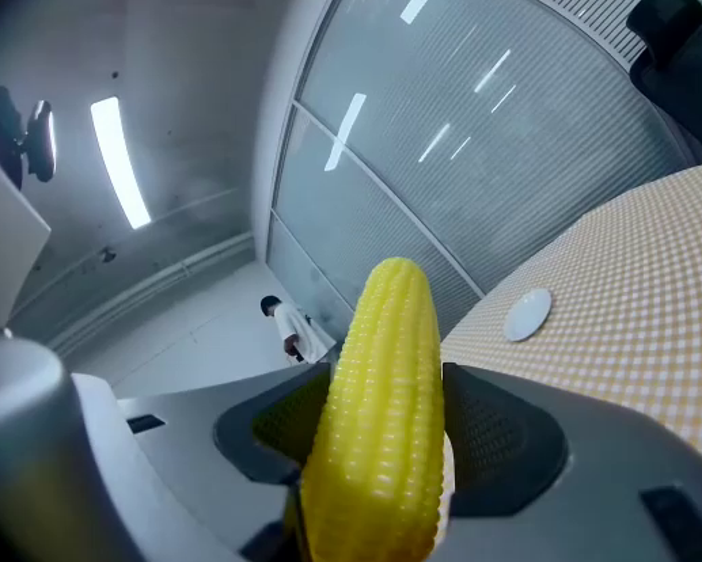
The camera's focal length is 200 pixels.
**how far away is the spot at pixel (265, 292) from the camera in this shot
Roughly is fine. Spell it out.**
Two hundred seventy-four centimetres

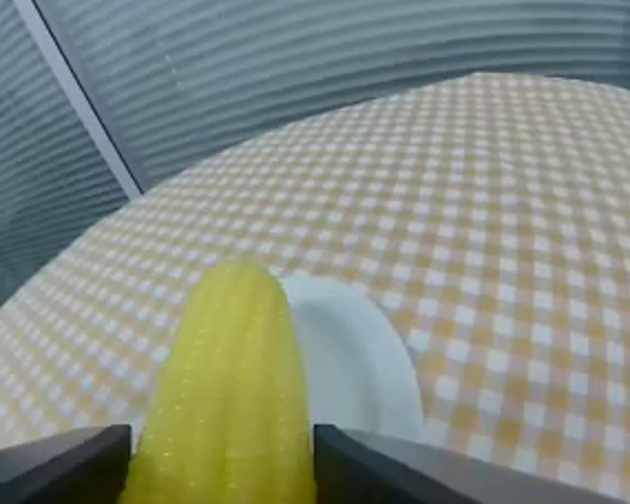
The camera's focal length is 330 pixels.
**how far away is the spot at pixel (131, 138) from the camera in this shot
Roughly is fine. Spell it out.**
Fifty-one centimetres

